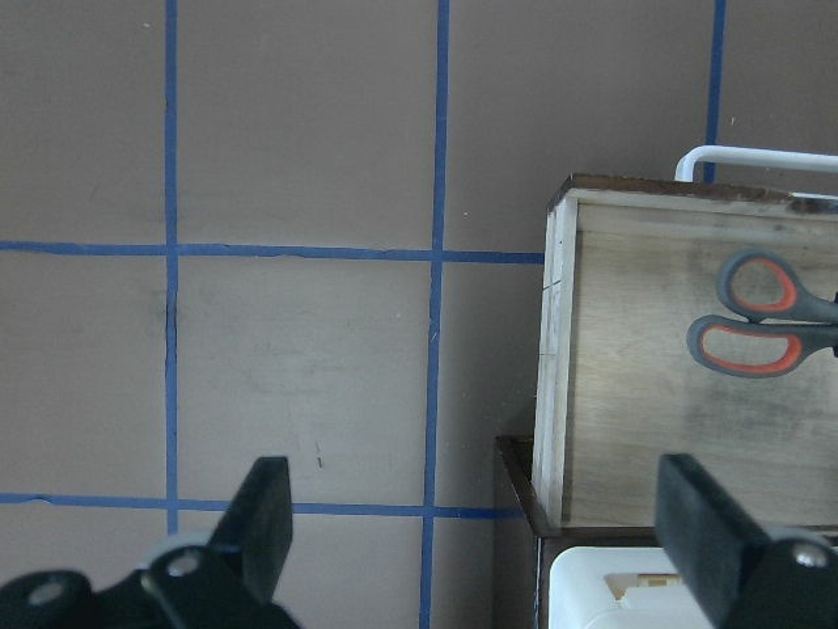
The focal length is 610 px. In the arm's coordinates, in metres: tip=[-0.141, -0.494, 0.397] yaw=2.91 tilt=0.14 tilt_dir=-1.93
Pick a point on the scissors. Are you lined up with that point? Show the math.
Scissors: pixel (795, 304)
Spot straight below the gripper: (445, 326)
Error right in the image ≈ 0.248 m
Error up in the image ≈ 0.023 m
Image right, in the arm's axes = (cos(yaw), sin(yaw)) = (cos(2.91), sin(2.91)) = (-0.973, 0.230)
Image up, in the arm's axes = (-sin(yaw), cos(yaw)) = (-0.230, -0.973)
Move = error right × image right + error up × image up = 0.248 × (-0.973, 0.230) + 0.023 × (-0.230, -0.973) = (-0.247, 0.035) m
New position = tip + move = (-0.141, -0.494) + (-0.247, 0.035) = (-0.388, -0.459) m
Distance to move = √((-0.247)² + 0.035²) = 0.249 m
Lined up (within 0.02 m)? 0.249 ≥ 0.02, so no
